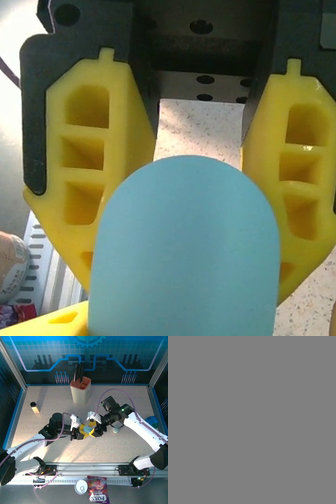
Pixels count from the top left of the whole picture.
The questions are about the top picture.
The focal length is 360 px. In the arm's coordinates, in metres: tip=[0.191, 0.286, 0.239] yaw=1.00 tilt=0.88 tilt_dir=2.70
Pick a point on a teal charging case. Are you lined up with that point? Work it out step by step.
Teal charging case: pixel (183, 274)
Going straight down, the gripper lands at: (222, 319)
Offset right in the picture ~ -0.003 m
Offset up in the picture ~ 0.007 m
Picture right, in the arm's axes = (cos(yaw), sin(yaw)) = (cos(1.00), sin(1.00)) = (0.540, 0.841)
Picture up, in the arm's axes = (-sin(yaw), cos(yaw)) = (-0.841, 0.540)
Move = offset right * picture right + offset up * picture up = -0.003 * (0.540, 0.841) + 0.007 * (-0.841, 0.540) = (-0.008, 0.001) m
Goal = tip + move = (0.191, 0.286) + (-0.008, 0.001) = (0.183, 0.287) m
Length of the move = sqrt((-0.008)**2 + 0.001**2) = 0.008 m
Lined up (within 0.02 m)? 0.008 < 0.02, so yes
